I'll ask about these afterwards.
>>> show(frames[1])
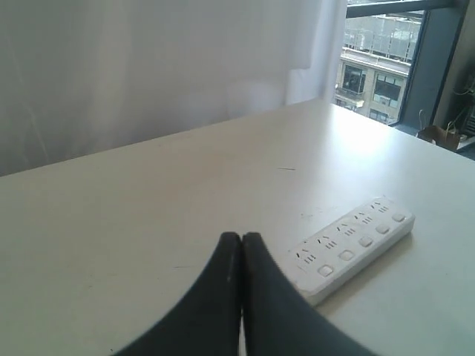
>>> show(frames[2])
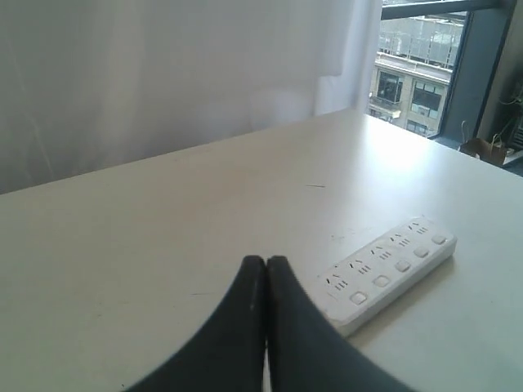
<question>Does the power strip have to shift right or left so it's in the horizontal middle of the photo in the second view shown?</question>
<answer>left</answer>
